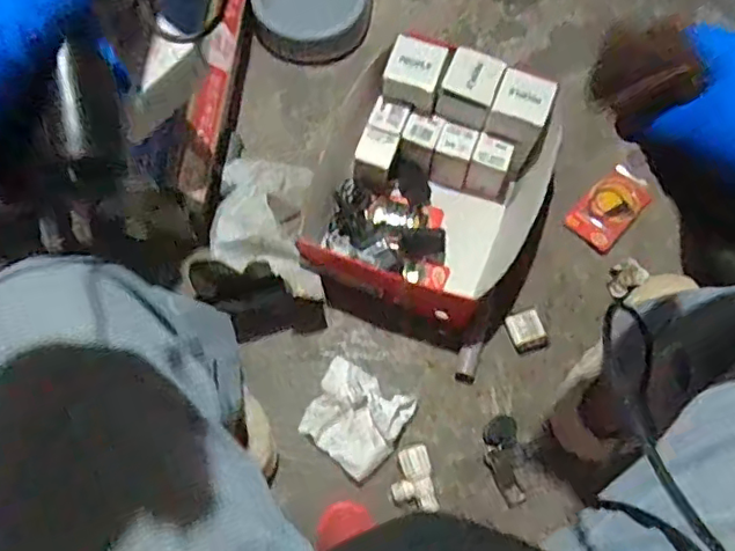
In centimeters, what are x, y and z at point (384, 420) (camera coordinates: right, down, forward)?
(2.0, 16.7, 74.4)

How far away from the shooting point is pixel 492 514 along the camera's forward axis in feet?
2.41

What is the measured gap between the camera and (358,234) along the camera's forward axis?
828 millimetres

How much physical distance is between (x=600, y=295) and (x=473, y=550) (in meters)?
0.54

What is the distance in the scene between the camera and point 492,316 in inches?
30.99

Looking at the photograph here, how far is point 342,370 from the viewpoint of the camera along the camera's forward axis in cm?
78.1

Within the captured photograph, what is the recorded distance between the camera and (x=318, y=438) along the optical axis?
75.8cm

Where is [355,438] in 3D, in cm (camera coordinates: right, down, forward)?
(-1.4, 19.1, 76.1)

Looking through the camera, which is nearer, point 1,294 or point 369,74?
point 1,294

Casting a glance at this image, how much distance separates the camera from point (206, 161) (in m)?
0.77

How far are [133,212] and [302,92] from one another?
0.31 m

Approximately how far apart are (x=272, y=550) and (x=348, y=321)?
43.5 cm

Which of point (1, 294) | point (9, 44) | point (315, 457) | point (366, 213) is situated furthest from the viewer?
point (366, 213)

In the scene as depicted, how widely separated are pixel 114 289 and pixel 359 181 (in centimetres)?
48.8

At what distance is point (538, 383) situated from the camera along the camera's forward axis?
0.78 meters

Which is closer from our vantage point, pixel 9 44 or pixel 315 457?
pixel 9 44

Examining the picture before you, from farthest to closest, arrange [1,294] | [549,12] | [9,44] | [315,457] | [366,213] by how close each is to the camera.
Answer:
[549,12]
[366,213]
[315,457]
[1,294]
[9,44]

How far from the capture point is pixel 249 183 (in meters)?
0.77

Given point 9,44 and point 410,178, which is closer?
point 9,44

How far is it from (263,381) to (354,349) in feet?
0.39

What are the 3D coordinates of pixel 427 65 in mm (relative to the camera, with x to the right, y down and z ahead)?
(73, -255, 785)

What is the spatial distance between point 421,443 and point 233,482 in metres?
0.39

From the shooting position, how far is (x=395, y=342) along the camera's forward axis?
31.91 inches
